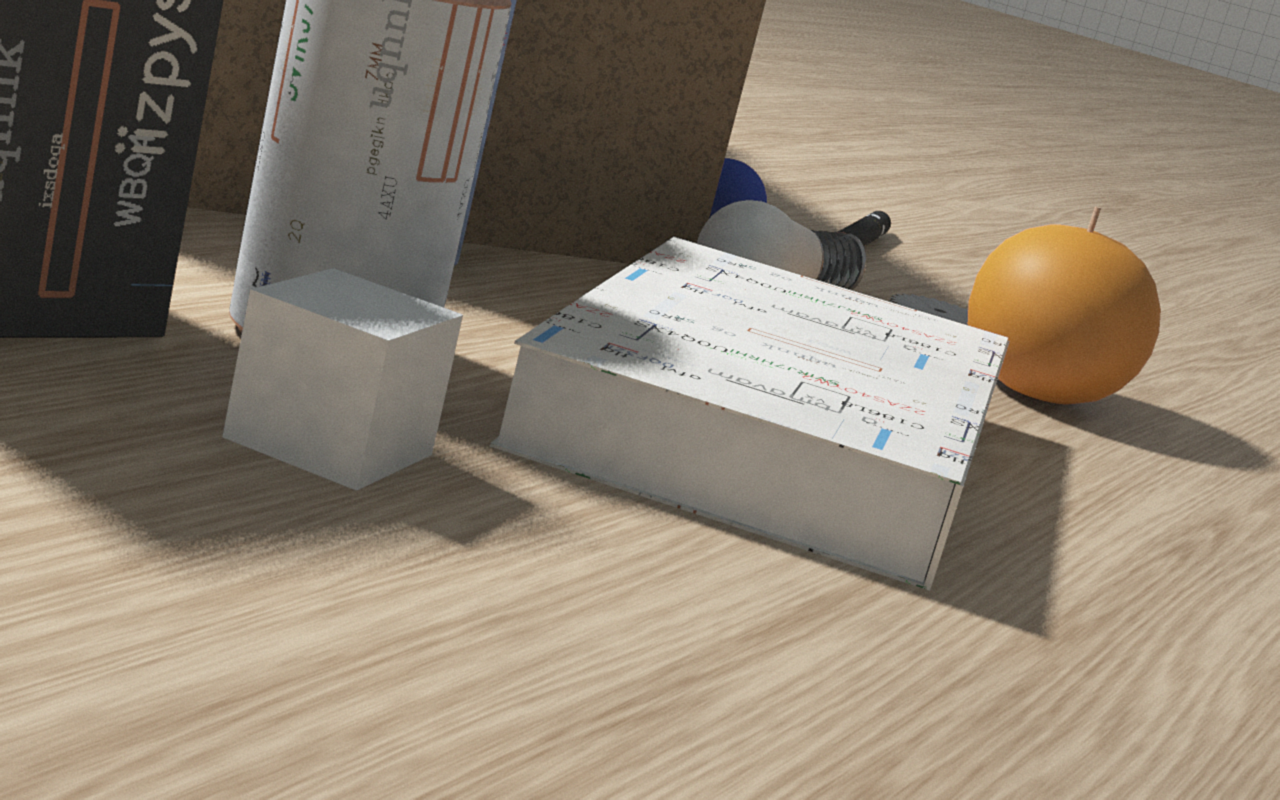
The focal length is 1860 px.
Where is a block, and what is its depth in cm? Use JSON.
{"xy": [341, 376], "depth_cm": 48.1}
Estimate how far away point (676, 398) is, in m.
0.53
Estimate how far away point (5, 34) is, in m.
0.49
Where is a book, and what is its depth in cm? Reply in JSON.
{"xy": [762, 404], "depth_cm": 53.3}
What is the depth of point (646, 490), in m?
0.54
